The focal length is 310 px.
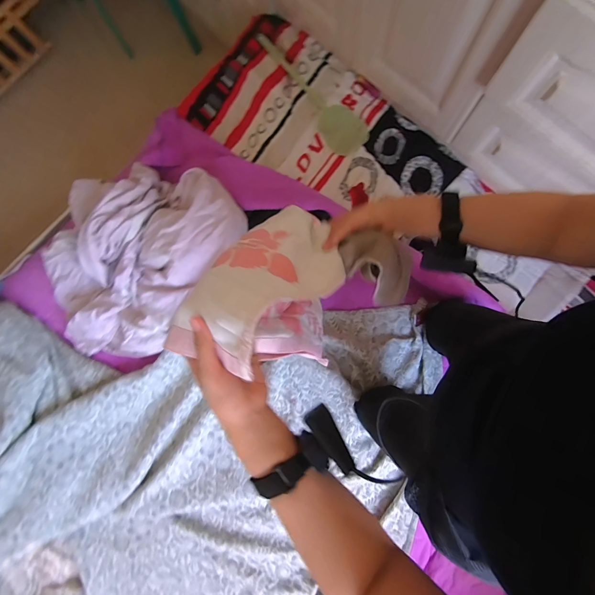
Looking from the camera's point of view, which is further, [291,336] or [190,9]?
[190,9]

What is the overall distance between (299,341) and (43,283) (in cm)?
92.1

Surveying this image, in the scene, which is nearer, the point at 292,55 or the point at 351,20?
the point at 351,20

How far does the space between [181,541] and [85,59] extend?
6.600 feet

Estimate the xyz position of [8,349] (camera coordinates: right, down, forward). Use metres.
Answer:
(-0.787, 0.143, 0.852)

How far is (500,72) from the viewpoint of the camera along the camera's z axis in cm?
58.1

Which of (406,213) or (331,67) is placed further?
(331,67)

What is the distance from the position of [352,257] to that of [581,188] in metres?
0.567

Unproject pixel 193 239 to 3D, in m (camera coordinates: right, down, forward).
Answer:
(-0.260, -0.144, 0.782)

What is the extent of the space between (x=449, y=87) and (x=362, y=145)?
253mm

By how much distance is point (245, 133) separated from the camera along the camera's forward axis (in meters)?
0.986

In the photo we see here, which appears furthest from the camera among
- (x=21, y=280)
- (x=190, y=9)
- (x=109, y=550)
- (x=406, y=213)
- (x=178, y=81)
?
(x=178, y=81)

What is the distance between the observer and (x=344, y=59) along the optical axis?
2.976 ft

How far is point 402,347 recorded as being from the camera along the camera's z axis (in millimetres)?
872

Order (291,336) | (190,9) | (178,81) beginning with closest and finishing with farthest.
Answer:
(291,336), (190,9), (178,81)

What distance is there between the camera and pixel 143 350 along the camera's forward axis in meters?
0.858

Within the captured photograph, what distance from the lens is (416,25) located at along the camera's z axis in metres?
0.688

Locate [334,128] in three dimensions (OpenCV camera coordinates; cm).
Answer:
(11.1, -50.3, 93.3)

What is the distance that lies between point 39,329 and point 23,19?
1381 millimetres

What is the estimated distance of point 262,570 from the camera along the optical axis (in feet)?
2.696

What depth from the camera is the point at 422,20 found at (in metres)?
0.674

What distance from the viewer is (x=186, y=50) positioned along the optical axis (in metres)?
1.391

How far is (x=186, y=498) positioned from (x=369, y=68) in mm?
1252
